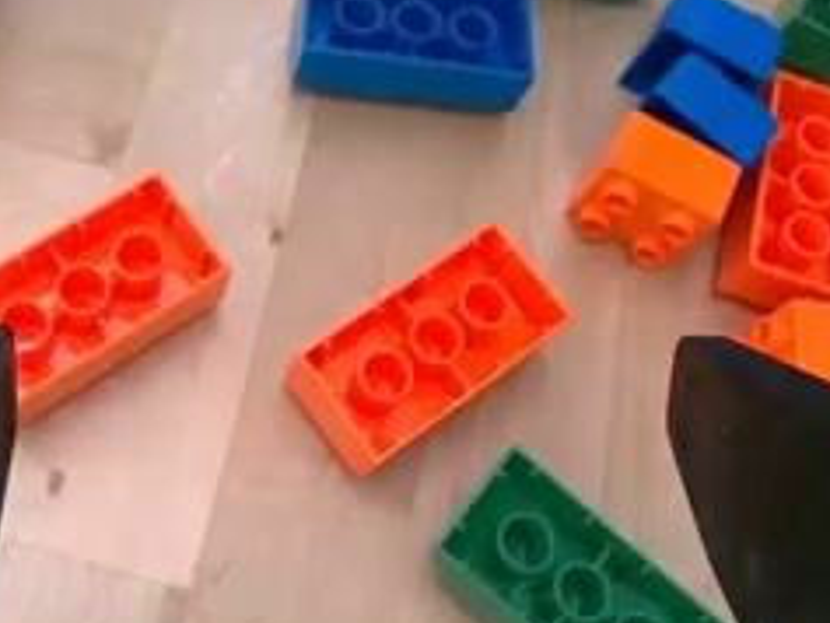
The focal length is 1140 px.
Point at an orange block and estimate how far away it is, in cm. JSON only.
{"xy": [82, 288], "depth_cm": 27.6}
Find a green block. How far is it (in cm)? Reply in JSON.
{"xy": [586, 593], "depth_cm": 26.1}
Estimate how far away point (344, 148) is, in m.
0.320
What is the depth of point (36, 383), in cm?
26.4
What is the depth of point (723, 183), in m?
0.296
